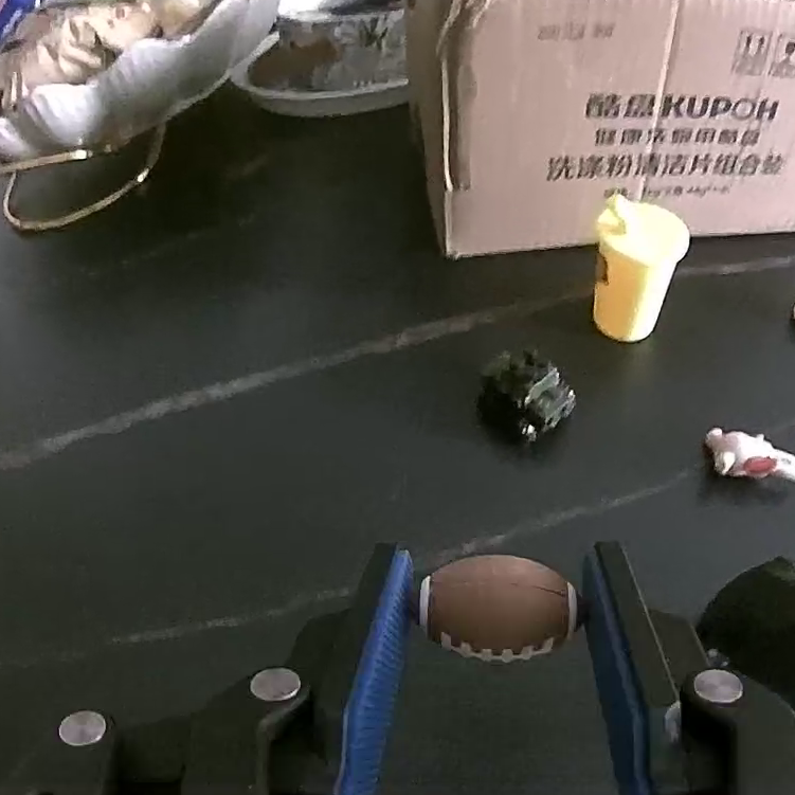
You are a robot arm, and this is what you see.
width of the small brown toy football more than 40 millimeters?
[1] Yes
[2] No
2
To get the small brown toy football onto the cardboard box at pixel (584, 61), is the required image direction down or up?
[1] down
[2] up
2
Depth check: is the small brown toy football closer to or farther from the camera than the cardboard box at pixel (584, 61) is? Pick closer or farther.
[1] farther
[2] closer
2
